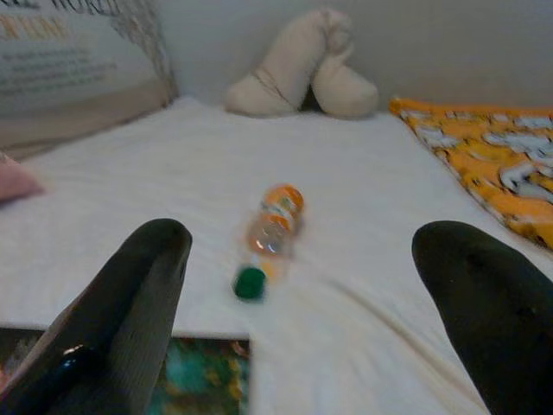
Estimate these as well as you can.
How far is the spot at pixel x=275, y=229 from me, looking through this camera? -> 40.6 cm
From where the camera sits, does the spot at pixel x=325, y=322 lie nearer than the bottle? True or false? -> true
